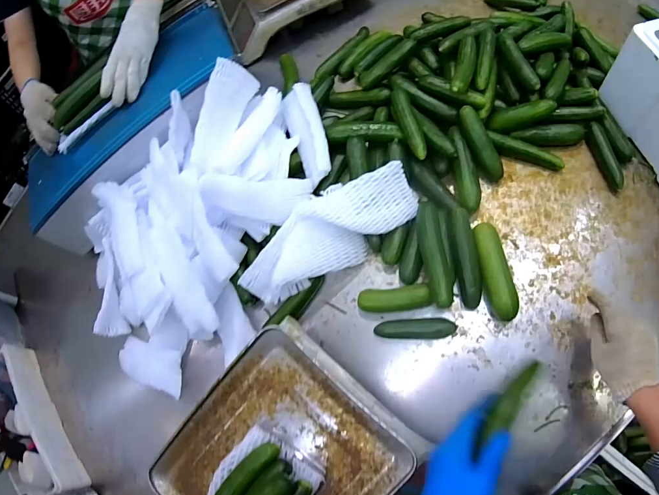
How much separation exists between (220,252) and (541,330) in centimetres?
44.7

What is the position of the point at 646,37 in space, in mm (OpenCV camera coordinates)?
(432, -313, 379)

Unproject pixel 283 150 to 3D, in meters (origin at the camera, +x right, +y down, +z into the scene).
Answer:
(-0.075, -0.146, 0.604)

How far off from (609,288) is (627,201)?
158 millimetres

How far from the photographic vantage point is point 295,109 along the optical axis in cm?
61.0

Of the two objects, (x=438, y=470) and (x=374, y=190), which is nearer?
(x=438, y=470)

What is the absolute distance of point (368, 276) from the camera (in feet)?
1.907

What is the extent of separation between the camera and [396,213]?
1.797ft

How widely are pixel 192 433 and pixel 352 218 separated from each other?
0.366 meters

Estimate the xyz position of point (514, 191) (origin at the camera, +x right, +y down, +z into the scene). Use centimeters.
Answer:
(27.9, -8.6, 55.8)

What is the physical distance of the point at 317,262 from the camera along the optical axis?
56.0 centimetres

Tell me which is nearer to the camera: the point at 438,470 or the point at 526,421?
the point at 438,470

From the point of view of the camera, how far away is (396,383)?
536mm

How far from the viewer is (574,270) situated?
0.504 meters

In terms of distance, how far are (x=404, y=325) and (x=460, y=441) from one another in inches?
8.98

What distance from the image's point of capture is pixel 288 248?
54.7 centimetres

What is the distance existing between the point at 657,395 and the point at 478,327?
0.265 meters

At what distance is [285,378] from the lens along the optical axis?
46.5cm

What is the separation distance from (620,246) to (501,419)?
0.374 m

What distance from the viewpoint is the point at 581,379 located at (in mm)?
458
